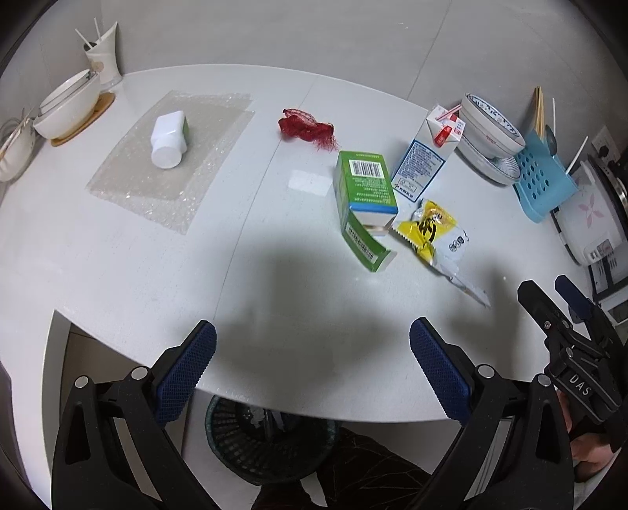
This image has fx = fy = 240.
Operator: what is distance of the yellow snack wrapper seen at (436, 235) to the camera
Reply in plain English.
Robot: That's 24.2 centimeters.
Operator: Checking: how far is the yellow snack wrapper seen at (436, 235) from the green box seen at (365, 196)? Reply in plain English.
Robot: Roughly 10.3 centimeters in a straight line.
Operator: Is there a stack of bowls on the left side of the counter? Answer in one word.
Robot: Yes
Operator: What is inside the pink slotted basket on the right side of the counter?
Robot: The slotted basket is blue, not pink, and it holds chopsticks and other utensils.
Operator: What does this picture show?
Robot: A white counter holds a small bottle on a clear plastic sheet, an open box, a carton, a crumpled wrapper, a red tasseled item and some bowls, with black gripper arms in the foreground.
